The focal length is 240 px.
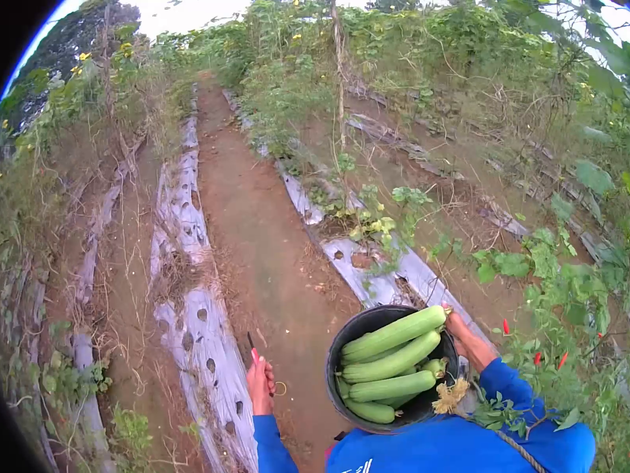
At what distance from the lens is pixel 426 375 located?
423mm

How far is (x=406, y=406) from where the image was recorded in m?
0.524

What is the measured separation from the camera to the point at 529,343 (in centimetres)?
19.1

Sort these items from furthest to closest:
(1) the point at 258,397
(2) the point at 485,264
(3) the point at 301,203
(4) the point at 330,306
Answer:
(3) the point at 301,203
(4) the point at 330,306
(2) the point at 485,264
(1) the point at 258,397

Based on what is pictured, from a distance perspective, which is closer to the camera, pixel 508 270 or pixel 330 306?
pixel 508 270

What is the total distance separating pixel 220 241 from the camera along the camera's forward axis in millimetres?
2008

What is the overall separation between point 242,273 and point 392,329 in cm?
146.4

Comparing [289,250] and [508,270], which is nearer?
[508,270]

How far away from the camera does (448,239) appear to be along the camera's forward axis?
1.013m

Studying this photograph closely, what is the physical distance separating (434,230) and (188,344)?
155.7cm

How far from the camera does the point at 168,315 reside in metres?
1.363

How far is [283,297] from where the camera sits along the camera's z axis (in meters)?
1.655

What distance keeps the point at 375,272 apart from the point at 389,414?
114.0 cm

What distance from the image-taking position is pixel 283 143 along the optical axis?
7.758 ft

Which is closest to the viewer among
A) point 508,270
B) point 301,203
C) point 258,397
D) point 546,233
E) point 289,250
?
point 258,397

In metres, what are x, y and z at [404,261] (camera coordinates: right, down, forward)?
(0.592, 0.166, 1.530)

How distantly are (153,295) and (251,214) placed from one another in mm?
1179

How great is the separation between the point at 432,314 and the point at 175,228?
6.729ft

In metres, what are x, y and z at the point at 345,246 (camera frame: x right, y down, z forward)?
(0.215, 0.068, 1.721)

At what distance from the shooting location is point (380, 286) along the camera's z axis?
144.7 cm

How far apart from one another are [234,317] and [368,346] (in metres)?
1.241

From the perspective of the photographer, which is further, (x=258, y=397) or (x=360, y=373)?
(x=360, y=373)

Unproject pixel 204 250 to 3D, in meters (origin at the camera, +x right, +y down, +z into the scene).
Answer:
(-0.915, 0.106, 1.840)
